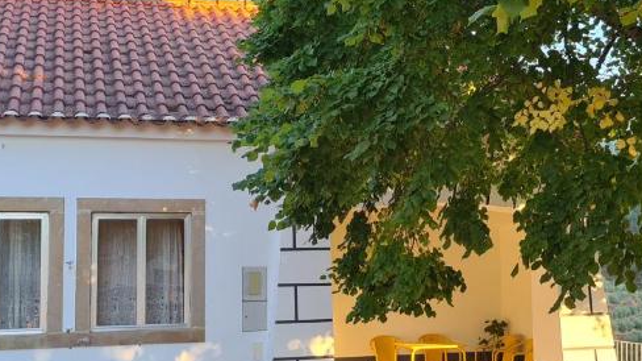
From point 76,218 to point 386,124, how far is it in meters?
5.65

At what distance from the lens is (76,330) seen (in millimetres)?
10489

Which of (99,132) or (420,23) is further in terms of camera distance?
(99,132)

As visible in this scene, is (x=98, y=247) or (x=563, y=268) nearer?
(x=563, y=268)

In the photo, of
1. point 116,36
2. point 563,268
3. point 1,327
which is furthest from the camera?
point 116,36

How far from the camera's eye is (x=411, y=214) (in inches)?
246

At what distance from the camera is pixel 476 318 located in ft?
48.4

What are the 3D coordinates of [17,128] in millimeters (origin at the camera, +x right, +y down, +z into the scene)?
(-3285, -566, 10389)

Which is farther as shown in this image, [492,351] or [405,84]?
[492,351]

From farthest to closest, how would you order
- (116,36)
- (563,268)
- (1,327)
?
(116,36), (1,327), (563,268)

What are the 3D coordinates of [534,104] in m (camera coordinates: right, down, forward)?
(1.59, -0.56, 6.81)

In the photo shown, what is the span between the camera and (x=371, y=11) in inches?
230

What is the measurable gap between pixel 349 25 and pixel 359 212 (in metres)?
1.82

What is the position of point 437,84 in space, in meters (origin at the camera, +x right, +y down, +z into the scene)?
(0.79, -0.65, 6.28)

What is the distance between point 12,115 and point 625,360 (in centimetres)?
971

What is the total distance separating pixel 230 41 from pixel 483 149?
7.45 m

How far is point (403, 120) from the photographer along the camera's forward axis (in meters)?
5.96

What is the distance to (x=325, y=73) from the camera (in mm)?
6791

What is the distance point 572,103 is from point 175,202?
543cm

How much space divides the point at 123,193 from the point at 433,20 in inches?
226

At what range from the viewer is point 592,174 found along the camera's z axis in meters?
6.17

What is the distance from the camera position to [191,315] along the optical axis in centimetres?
1075

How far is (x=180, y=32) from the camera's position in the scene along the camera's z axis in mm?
13685
